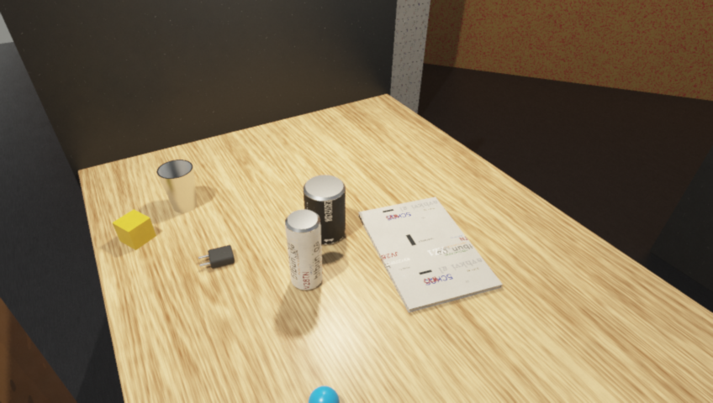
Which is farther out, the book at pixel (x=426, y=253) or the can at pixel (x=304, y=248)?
book
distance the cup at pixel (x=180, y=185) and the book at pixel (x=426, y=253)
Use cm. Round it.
47
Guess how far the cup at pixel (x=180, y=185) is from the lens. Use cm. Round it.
83
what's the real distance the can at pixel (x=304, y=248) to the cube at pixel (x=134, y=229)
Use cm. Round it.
33
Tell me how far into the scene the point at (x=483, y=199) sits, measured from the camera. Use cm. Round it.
93
